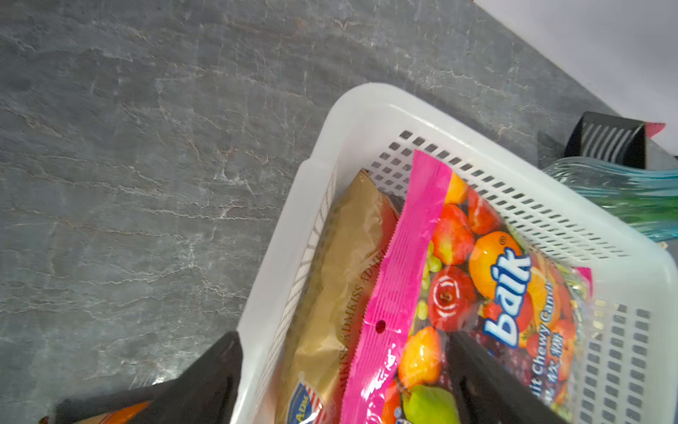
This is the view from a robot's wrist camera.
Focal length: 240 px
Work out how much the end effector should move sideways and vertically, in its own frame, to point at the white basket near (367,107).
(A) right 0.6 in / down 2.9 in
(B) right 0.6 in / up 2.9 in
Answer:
B
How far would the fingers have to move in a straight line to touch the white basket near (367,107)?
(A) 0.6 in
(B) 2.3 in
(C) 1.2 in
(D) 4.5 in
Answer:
D
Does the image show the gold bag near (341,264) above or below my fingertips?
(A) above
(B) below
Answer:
A
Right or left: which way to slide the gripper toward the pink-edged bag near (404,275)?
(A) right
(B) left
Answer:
A
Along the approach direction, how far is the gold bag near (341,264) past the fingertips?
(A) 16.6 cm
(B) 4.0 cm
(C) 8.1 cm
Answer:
C
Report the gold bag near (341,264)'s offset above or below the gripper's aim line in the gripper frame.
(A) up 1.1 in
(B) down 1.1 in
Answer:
B
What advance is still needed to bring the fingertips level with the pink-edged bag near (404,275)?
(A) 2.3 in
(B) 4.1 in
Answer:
A
